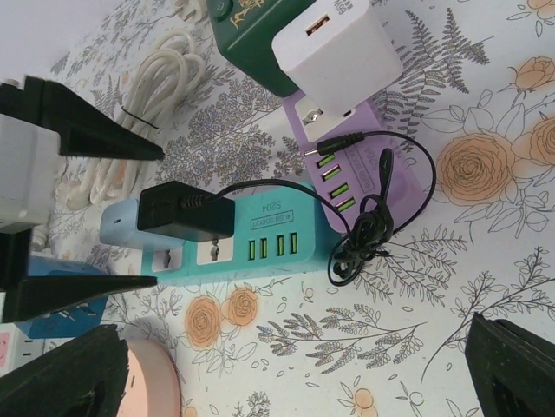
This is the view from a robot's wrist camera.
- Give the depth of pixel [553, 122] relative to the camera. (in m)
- Maybe 0.177m.
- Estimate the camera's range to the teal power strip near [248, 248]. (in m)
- Approximately 0.234m.
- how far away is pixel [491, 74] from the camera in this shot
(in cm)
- Approximately 20.0cm.
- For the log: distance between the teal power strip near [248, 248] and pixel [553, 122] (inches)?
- roughly 7.0in
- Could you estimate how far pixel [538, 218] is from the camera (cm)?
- Around 17.1cm.
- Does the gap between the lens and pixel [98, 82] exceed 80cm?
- No
